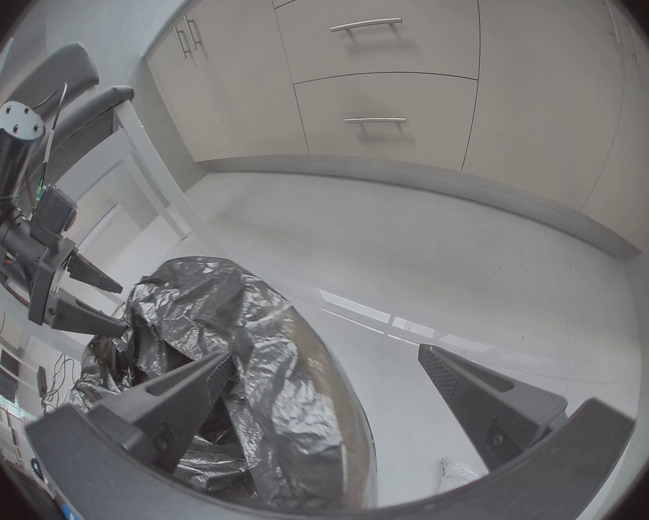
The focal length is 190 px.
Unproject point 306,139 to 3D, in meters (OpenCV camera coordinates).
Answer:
(-0.055, -0.373, 0.529)

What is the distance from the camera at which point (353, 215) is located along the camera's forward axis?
1.692 ft

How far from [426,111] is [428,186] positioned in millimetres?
241

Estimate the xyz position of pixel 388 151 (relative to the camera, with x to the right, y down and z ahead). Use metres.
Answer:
(0.172, -0.287, 0.450)

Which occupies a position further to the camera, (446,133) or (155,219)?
(155,219)

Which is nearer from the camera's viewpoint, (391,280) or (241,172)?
(391,280)

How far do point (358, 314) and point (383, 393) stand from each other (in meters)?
0.14

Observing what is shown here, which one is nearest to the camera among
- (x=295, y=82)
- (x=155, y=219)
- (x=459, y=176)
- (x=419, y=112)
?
(x=419, y=112)

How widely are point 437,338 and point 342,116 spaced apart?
54.9 cm

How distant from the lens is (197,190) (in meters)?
0.88

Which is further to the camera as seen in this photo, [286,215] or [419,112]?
[286,215]

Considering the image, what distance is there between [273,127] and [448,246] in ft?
2.05

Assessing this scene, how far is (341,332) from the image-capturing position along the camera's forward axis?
1.078 ft

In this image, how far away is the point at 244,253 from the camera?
49.8cm

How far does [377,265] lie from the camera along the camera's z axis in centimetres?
40.2

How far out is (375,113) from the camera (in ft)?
1.26

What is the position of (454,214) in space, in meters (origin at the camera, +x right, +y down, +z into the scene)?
(0.361, -0.123, 0.456)

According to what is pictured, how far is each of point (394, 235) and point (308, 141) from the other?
1.269 ft

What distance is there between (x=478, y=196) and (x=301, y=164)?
0.62 m

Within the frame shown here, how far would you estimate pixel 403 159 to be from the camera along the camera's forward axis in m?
0.45

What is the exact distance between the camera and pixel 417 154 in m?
0.42

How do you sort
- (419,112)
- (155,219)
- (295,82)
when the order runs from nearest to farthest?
(419,112)
(295,82)
(155,219)

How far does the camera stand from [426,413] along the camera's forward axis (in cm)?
22.0
